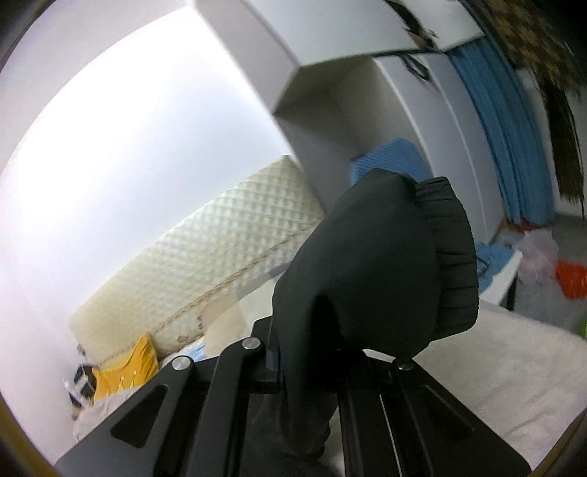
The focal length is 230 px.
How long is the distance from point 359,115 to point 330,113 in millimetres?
170

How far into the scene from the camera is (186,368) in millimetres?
66

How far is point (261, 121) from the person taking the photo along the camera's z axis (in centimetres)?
106.1

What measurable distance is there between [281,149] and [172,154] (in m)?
0.569

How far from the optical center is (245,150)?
1.064m

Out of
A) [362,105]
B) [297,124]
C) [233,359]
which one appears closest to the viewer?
[233,359]

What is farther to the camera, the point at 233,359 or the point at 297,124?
the point at 297,124

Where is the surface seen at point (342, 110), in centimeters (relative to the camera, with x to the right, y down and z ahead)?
(28.0, -72.0, 106.5)

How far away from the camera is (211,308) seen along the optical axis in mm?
978

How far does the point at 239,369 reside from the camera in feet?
0.224

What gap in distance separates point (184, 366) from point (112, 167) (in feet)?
4.360

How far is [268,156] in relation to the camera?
3.597ft

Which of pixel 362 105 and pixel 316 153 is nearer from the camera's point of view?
pixel 362 105

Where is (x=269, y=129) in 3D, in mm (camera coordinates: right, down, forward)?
(-115, -591, 1078)

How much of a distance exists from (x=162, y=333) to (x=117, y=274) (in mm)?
400

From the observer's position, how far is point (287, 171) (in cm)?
105.0

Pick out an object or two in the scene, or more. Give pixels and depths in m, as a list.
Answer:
- grey wardrobe (330, 91): 1.008 m

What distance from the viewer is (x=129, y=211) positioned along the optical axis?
0.955m
